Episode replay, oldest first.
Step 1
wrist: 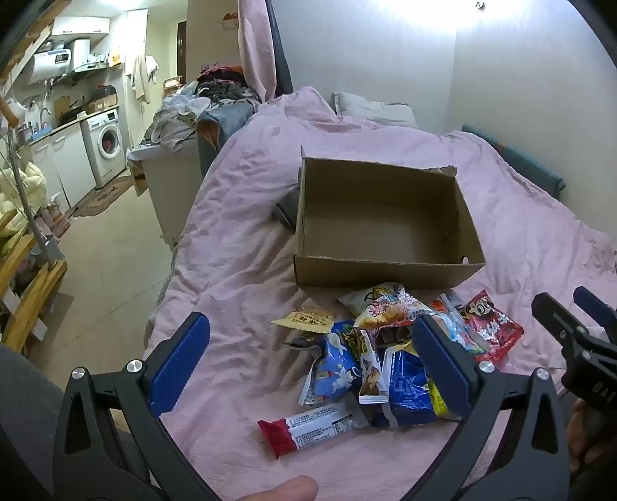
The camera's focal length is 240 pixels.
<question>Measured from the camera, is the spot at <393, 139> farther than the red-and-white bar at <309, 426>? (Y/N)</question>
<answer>Y.</answer>
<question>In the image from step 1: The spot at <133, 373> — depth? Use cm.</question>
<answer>5.7</answer>
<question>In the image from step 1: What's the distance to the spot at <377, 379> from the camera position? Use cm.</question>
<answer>18.8</answer>
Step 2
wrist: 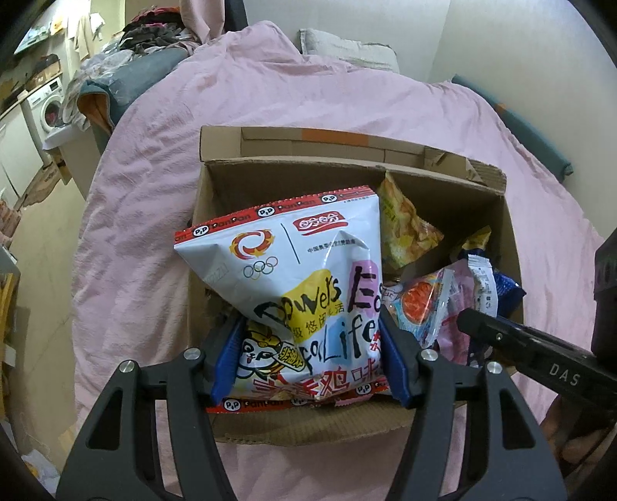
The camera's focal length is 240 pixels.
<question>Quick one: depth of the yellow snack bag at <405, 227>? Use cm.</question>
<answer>18.0</answer>
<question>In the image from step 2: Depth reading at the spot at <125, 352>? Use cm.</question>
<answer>17.6</answer>
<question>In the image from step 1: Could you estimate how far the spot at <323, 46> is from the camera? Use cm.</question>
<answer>123.2</answer>
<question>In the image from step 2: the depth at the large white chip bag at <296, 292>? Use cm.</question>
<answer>8.0</answer>
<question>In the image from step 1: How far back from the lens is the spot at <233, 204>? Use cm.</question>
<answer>48.4</answer>
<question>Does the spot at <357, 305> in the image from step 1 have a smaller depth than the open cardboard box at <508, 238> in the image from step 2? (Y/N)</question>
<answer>N.</answer>
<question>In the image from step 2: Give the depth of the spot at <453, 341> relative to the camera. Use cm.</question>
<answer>18.7</answer>
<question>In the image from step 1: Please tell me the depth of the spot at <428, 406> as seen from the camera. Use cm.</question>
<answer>17.1</answer>
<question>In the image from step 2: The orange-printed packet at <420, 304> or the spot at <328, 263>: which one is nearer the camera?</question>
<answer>spot at <328, 263></answer>
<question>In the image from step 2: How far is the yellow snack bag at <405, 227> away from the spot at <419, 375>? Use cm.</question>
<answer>13.3</answer>
